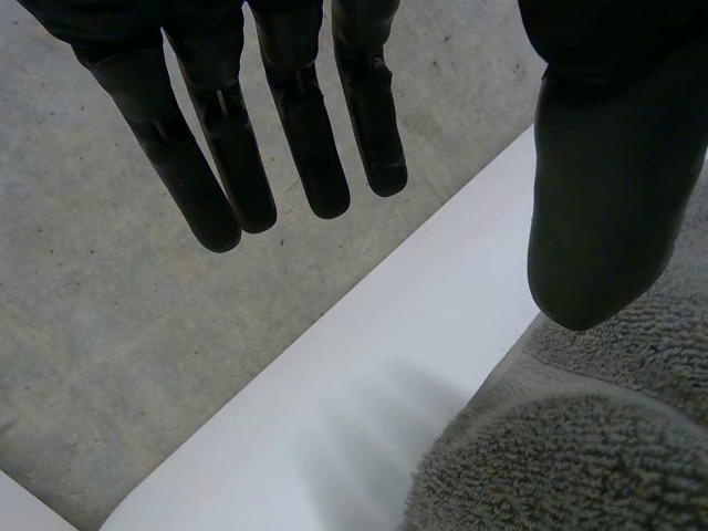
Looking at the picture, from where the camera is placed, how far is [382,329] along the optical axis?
0.381 metres

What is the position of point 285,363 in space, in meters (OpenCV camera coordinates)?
(-0.076, 0.104, 0.477)

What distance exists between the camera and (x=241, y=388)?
50.4 cm

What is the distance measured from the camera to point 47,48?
424mm

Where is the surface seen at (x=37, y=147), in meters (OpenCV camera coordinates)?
(-0.314, -0.120, 0.425)

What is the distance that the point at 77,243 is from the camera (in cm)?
44.1

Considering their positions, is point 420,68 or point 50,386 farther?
point 420,68

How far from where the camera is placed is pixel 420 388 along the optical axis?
0.270 metres

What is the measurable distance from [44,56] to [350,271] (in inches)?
15.17

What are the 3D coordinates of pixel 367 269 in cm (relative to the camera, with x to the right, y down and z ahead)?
(1.6, 0.0, 54.9)

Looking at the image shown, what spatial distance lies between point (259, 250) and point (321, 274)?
80 mm

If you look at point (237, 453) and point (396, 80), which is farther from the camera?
point (396, 80)

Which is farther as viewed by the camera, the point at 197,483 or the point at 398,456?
the point at 197,483

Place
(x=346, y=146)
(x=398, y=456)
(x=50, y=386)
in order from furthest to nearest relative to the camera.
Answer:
1. (x=346, y=146)
2. (x=50, y=386)
3. (x=398, y=456)

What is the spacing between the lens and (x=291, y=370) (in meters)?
0.444

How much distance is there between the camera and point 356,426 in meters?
0.281

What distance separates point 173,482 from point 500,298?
1.143 feet

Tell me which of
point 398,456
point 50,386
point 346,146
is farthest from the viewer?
point 346,146

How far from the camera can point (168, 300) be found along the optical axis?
47.3 centimetres

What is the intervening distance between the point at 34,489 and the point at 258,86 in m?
0.486

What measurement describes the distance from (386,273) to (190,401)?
10.36 inches

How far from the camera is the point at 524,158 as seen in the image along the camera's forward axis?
0.513 metres

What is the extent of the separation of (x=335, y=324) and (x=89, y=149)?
12.28 inches
